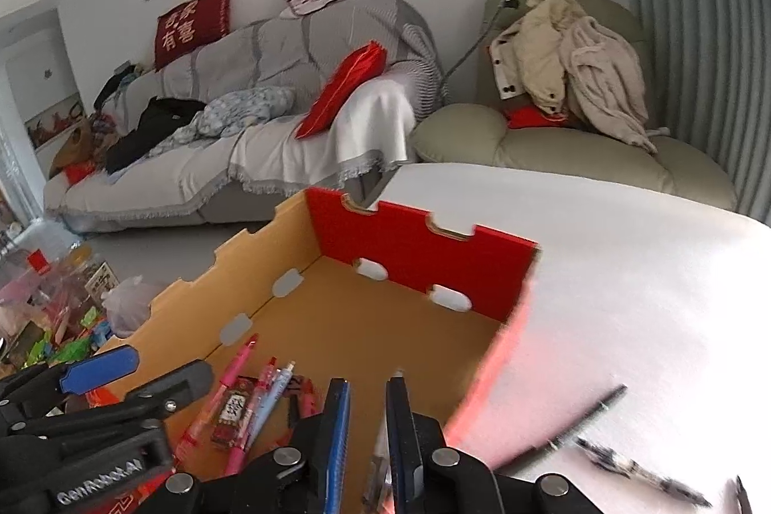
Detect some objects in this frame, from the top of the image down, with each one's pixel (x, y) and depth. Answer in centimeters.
- red pillow: [369, 62], 90.0 cm
- beige jacket: [604, 71], 74.8 cm
- red pillow: [529, 116], 96.8 cm
- clear plastic bag: [126, 306], 54.0 cm
- pen: [266, 377], 26.9 cm
- pen: [280, 381], 27.3 cm
- pen: [528, 457], 20.0 cm

